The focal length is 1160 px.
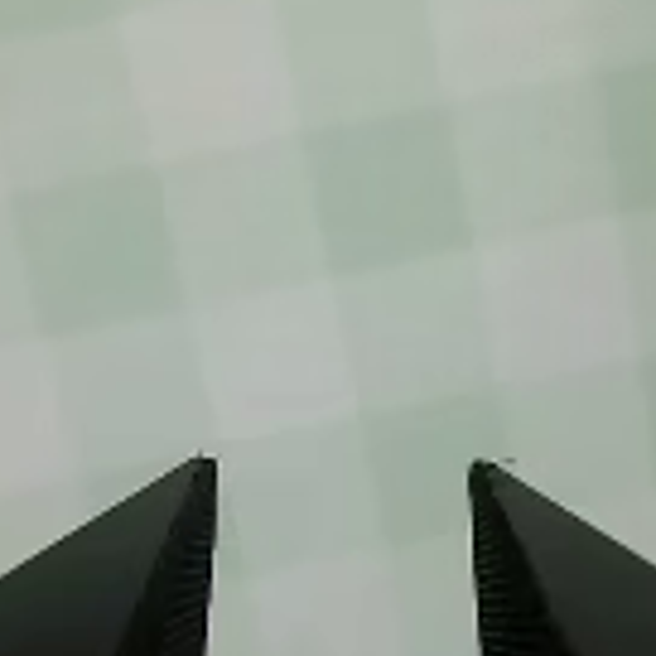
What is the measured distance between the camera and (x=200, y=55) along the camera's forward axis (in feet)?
0.98

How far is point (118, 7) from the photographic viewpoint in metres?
0.29

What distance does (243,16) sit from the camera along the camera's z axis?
0.971ft

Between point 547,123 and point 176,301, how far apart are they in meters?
0.11

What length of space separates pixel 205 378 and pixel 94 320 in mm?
33

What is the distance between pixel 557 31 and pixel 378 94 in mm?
49

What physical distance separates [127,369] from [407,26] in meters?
0.12

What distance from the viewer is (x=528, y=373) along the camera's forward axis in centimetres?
31.5

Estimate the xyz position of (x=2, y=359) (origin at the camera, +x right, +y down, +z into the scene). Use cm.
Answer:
(-8.6, 0.8, 31.0)

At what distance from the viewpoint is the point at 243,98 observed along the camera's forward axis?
0.30 metres

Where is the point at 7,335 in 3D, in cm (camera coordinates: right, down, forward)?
(-8.5, 0.2, 30.9)

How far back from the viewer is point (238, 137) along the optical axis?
0.30 metres

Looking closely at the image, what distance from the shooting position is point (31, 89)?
0.30 metres

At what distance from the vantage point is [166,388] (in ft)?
1.03

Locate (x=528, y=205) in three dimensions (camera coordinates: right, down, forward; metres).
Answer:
(0.053, -0.033, 0.307)

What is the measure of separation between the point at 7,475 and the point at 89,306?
2.04 inches

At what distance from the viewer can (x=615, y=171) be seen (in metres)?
0.31

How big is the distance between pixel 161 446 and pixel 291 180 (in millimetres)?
80
